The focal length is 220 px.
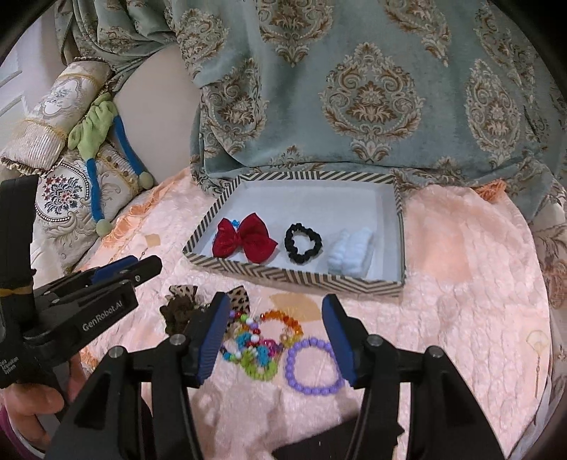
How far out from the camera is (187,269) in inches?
13.89

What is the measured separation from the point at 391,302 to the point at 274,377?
162 millimetres

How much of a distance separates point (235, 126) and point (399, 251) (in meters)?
0.44

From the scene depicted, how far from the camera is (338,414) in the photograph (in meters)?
0.15

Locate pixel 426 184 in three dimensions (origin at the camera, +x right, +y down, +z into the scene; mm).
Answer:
(275, -102, 311)

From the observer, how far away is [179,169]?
715 mm

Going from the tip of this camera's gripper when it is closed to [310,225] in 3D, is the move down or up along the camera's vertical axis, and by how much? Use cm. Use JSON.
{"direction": "up", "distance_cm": 6.4}

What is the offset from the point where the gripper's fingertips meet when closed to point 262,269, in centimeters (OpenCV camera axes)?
(-1.6, -0.1, 15.1)

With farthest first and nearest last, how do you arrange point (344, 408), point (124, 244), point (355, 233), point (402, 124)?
point (124, 244)
point (402, 124)
point (355, 233)
point (344, 408)

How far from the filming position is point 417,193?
0.32 metres

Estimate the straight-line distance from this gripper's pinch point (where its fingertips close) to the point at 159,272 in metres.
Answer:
0.12

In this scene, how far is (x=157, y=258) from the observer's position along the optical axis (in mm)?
178

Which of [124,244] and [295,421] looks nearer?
[295,421]

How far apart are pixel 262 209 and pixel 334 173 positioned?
6.02 inches

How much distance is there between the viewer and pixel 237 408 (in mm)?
181

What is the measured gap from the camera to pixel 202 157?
1.775 feet

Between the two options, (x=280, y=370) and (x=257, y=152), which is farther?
(x=257, y=152)

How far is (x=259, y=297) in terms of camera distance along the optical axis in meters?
0.28

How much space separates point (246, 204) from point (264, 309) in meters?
0.24

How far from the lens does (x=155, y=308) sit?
0.30 meters

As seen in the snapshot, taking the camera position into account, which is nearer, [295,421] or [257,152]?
[295,421]

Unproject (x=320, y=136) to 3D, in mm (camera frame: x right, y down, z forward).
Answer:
(96, -216, 403)

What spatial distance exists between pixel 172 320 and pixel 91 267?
0.43 meters

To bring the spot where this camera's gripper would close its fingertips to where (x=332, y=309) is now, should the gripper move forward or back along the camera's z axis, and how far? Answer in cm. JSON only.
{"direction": "back", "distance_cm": 2.7}

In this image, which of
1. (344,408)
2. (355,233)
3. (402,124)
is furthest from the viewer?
(402,124)

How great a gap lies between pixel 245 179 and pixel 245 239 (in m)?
0.19

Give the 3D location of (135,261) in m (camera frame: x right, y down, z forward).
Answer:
(-0.143, 0.020, 0.191)
